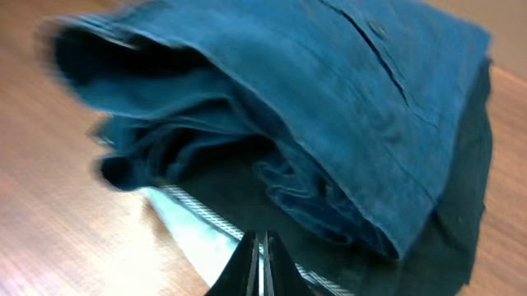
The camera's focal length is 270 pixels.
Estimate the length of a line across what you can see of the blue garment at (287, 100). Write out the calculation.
True size: about 21.4 cm
Opposite edges: (54, 41), (453, 142)
Size in the image = sqrt((453 - 54)^2 + (142 - 41)^2) = 412 px
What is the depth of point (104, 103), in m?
0.107
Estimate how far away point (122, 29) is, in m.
0.093
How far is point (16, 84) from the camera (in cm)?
25.7
